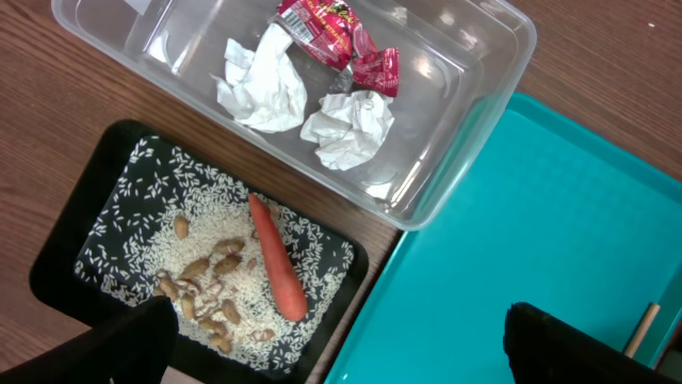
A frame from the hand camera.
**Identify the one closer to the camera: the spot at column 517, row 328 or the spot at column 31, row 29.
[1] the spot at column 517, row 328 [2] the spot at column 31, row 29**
1

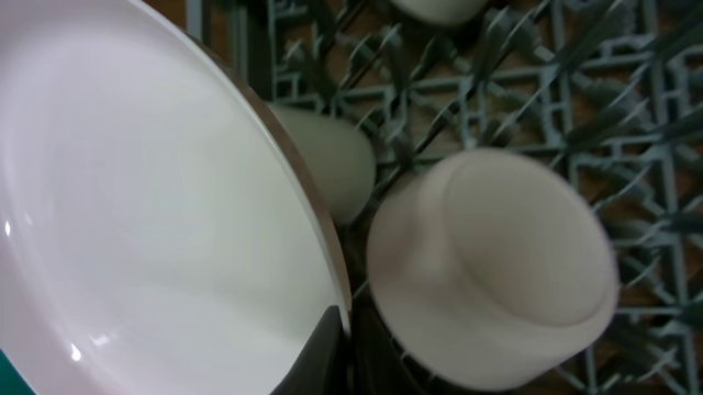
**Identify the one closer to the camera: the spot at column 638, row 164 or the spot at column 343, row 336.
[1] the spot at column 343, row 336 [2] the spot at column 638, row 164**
1

